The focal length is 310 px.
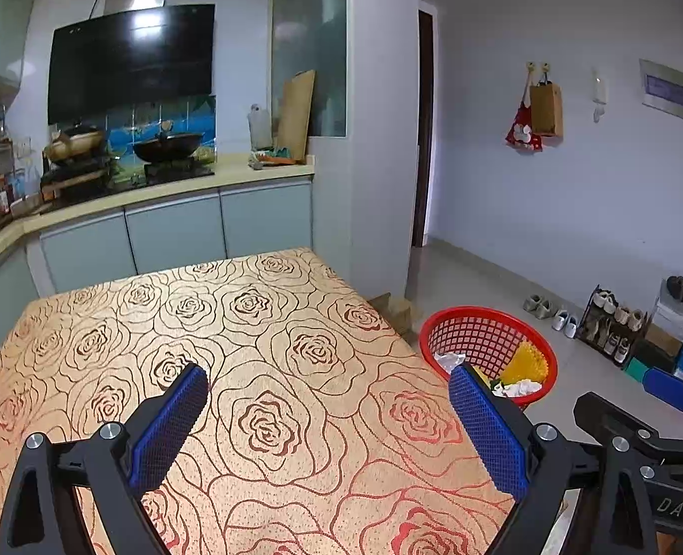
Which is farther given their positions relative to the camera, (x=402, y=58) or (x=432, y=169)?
(x=432, y=169)

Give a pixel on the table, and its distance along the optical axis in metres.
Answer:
(237,361), 0.337 metres

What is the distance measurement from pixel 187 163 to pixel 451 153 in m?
1.89

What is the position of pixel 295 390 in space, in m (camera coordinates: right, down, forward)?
(-0.047, 0.118, 0.304)

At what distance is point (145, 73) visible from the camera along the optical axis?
986 mm

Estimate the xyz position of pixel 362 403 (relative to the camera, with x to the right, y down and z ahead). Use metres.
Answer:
(0.022, 0.126, 0.292)

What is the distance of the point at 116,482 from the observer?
43mm

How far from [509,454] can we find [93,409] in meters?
0.37

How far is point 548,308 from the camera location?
160.5cm

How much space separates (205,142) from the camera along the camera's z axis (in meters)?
1.39

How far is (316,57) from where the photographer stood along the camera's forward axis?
3.269ft

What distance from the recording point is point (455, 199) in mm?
2281

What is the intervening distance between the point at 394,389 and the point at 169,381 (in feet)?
0.82

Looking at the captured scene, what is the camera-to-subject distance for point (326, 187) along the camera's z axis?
1148 millimetres

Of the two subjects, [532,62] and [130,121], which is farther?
[532,62]

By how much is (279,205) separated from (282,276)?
72.0 centimetres

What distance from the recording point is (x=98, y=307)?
16.27 inches

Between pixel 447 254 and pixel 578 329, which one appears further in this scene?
pixel 447 254
